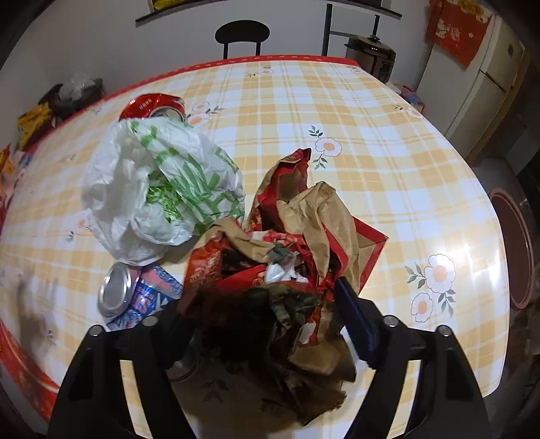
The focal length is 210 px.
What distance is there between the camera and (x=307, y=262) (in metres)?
0.103

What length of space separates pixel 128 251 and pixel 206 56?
4.134 ft

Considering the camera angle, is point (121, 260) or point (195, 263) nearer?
point (195, 263)

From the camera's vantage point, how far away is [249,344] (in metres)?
0.087

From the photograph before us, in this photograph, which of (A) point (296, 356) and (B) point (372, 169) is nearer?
(A) point (296, 356)

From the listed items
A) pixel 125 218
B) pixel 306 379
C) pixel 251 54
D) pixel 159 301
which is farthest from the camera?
pixel 251 54

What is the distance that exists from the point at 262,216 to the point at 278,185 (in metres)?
0.022

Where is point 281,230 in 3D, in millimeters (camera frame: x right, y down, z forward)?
(7, 3, 112)

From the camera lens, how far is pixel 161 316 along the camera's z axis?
0.075 meters

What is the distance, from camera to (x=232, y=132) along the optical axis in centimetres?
23.1

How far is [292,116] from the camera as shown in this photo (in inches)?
9.44

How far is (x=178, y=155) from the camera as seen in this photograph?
4.36 inches

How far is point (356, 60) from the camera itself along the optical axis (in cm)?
74.6

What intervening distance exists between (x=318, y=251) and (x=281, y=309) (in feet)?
0.116

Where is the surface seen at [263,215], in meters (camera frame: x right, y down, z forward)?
(-0.003, -0.005, 0.120)

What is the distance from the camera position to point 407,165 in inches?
7.68

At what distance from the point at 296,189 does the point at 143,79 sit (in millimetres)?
1363

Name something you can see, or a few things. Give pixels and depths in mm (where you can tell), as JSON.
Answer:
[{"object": "crushed blue can", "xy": [135, 296], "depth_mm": 140}, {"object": "brown bin", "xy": [515, 253]}, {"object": "crushed red can", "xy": [152, 106]}, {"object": "checked table", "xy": [338, 112], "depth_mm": 244}]
